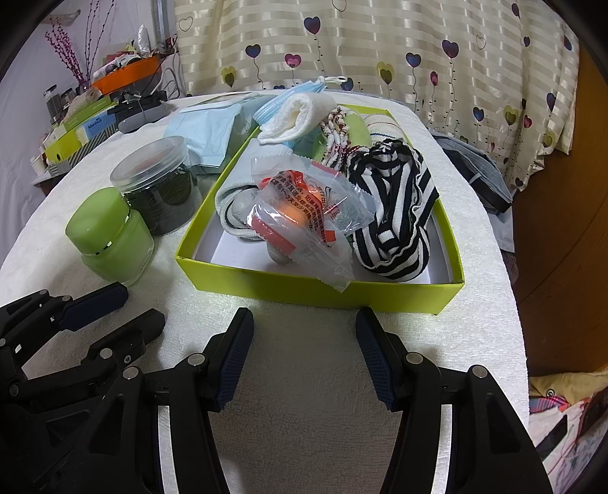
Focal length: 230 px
depth from camera for the spot at pixel <184, 256>
(in centimetres) Return JSON.

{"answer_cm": 11.9}

Depth to the spot at pixel <479, 172>, please. (in centimetres) Return JSON.

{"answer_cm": 41.8}

Which is farther away in this picture, the spot at pixel <162, 382> or the spot at pixel <247, 302>? Return JSON.

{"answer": "spot at pixel <247, 302>"}

Please compute the straight-line distance between the spot at pixel <162, 382> and the spot at pixel <247, 302>. (in centimetres) Return JSON.

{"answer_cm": 7.2}

how far away is the spot at pixel <288, 159> from the camera in this shot
(in centimetres) Return JSON.

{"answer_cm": 12.0}

What's the depth to the spot at pixel <407, 182>, in centimetres? Return JSON.

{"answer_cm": 11.7}

The spot at pixel <165, 163> — depth, in centimetres? Return JSON.

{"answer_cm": 13.5}

